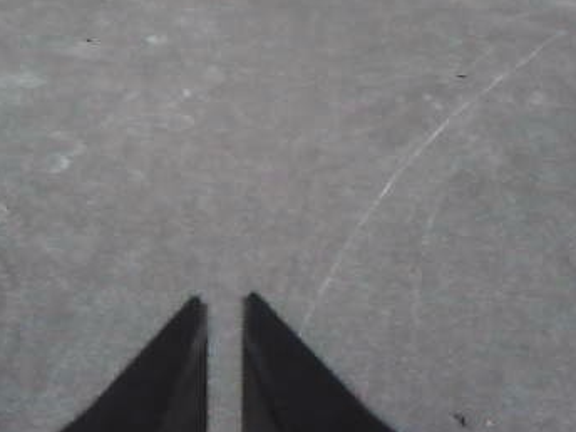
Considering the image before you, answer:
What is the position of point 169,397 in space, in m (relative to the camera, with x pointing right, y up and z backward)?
(-0.014, -0.021, -0.090)

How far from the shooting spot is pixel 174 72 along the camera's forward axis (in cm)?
42.0

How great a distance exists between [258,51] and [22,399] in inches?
10.82

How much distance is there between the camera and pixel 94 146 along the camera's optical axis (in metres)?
0.353

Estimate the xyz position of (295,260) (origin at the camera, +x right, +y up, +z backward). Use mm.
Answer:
(3, -18, -314)

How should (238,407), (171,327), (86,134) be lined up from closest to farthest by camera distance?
(171,327) → (238,407) → (86,134)

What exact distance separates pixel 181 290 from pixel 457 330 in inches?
4.15

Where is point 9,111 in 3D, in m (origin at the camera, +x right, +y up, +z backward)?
(-0.139, 0.052, -0.365)

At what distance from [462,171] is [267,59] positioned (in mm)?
138

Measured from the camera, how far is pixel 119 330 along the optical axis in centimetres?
27.0

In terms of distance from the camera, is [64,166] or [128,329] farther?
[64,166]

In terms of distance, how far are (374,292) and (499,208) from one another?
0.301 ft

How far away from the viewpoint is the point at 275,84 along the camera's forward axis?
42.6 centimetres

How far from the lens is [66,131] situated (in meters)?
0.359

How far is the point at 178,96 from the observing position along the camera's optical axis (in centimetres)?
40.1

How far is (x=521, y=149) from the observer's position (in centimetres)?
40.8

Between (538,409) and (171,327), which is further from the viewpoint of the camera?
(538,409)

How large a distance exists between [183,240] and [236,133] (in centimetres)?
8.8

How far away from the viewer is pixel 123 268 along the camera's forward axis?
293 mm

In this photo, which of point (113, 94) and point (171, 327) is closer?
point (171, 327)

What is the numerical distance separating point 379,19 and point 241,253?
26.7cm

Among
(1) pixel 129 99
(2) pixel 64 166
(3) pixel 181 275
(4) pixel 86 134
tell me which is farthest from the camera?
(1) pixel 129 99

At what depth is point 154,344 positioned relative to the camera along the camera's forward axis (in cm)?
10.5
